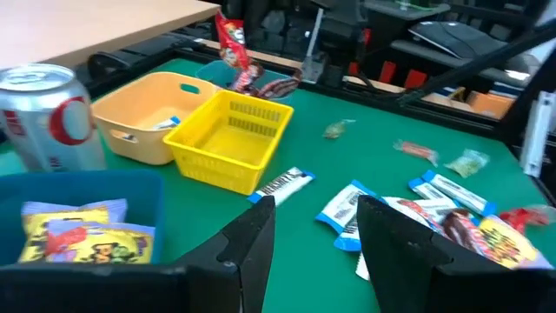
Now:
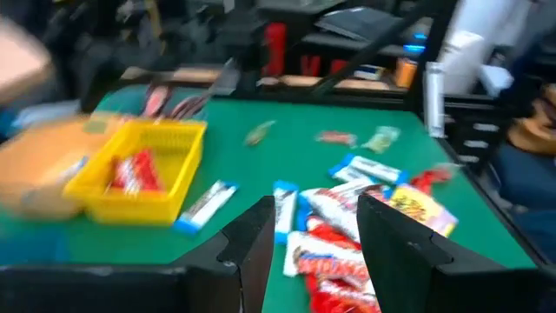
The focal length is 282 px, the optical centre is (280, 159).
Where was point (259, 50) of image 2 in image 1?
[356, 46]
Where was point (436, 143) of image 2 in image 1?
[531, 181]
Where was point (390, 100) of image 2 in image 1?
[479, 125]
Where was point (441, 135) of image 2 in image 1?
[538, 174]
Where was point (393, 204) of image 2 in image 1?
[481, 234]
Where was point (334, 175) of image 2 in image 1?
[415, 188]
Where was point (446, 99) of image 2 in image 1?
[549, 137]
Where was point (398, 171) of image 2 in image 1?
[484, 201]
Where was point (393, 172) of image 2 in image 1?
[479, 201]
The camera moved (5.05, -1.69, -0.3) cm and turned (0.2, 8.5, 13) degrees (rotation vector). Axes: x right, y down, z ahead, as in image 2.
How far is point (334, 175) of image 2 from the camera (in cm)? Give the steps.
In image 1: (415, 188)
Lens distortion: small
Corrected for the turn = (415, 188) rotated by (-0.2, -8.5, -13) degrees = (370, 163)
Disparity in x = 370 - 334 = 36 px
Pixels from centre = 370 - 280 = 90 px
Depth = (focal length * move right - pixels from centre * move ahead) / disparity = (282 * 5.05 - 90 * (-0.3)) / 36 = (1424.1 - (-27)) / 36 = 1451.1 / 36 = 40.3 cm
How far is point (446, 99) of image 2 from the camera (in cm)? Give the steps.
In image 1: (549, 137)
Lens distortion: small
Corrected for the turn = (549, 137) rotated by (-0.2, -8.5, -13) degrees = (469, 92)
Disparity in x = 469 - 446 = 23 px
Pixels from centre = 469 - 280 = 189 px
Depth = (focal length * move right - pixels from centre * move ahead) / disparity = (282 * 5.05 - 189 * (-0.3)) / 23 = (1424.1 - (-56.7)) / 23 = 1480.8 / 23 = 64.4 cm
